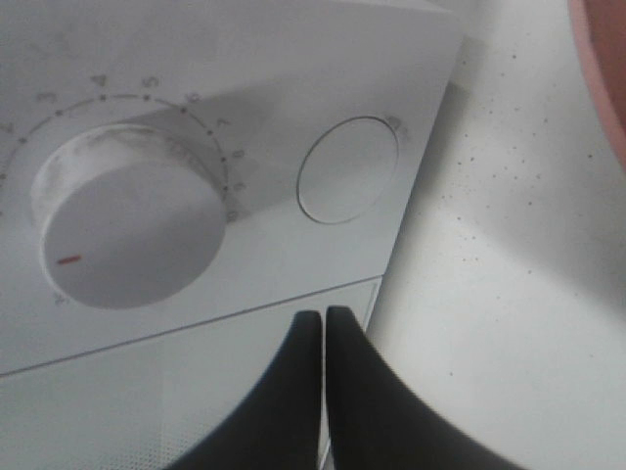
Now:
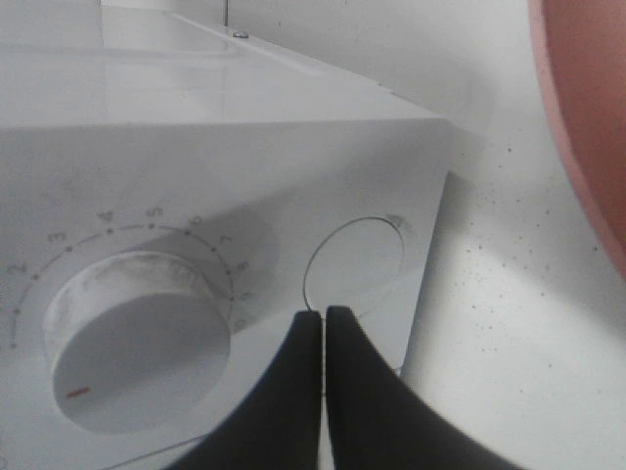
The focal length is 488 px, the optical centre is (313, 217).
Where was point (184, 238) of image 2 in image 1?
[179, 115]
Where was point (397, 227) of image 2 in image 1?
[394, 130]
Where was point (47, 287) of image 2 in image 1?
[35, 152]
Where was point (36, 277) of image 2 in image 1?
[23, 141]
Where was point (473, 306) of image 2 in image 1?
[459, 219]
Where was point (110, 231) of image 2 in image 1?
[102, 98]
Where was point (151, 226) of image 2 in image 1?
[146, 98]
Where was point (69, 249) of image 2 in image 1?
[59, 113]
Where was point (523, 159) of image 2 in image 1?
[527, 66]
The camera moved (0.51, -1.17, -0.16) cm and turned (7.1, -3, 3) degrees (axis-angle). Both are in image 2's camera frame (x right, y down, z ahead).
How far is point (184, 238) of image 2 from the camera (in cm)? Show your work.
Match in image 1: (179, 115)
Lens distortion: small
With the camera's turn undone = (179, 115) rotated by (-7.1, 3, -3) degrees = (205, 184)
Parallax in y = 184 - 238 = -54 px
Pixels from centre = 184 - 217 = -33 px
Depth = (focal length * move down - pixels from centre * move ahead) / parallax = (488 * (-1.17) - (-33) * (-0.16)) / (-54) = (-570.96 - 5.28) / (-54) = -576.24 / (-54) = 10.7 cm
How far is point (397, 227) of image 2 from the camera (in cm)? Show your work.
Match in image 1: (394, 130)
Lens distortion: small
With the camera's turn undone = (394, 130) rotated by (-7.1, 3, -3) degrees = (416, 186)
Parallax in y = 186 - 227 = -41 px
Pixels from centre = 186 - 217 = -31 px
Depth = (focal length * move down - pixels from centre * move ahead) / parallax = (488 * (-1.17) - (-31) * (-0.16)) / (-41) = (-570.96 - 4.96) / (-41) = -575.92 / (-41) = 14.0 cm
